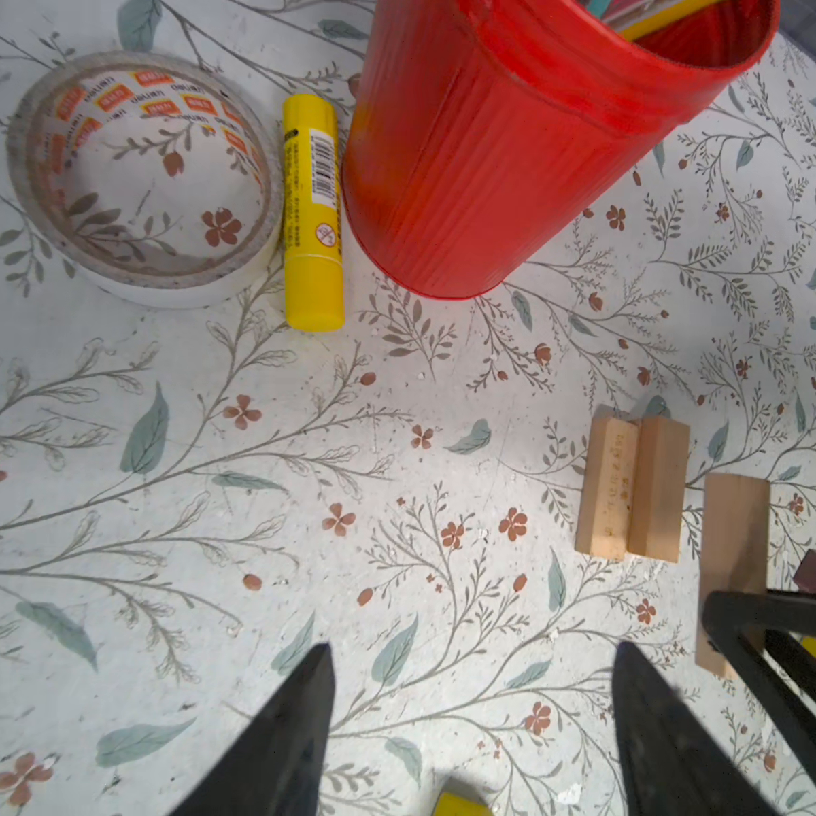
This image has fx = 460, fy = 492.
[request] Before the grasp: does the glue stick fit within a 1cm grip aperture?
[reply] No
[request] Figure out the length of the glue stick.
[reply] 10.2cm
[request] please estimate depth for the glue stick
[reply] 20.2cm
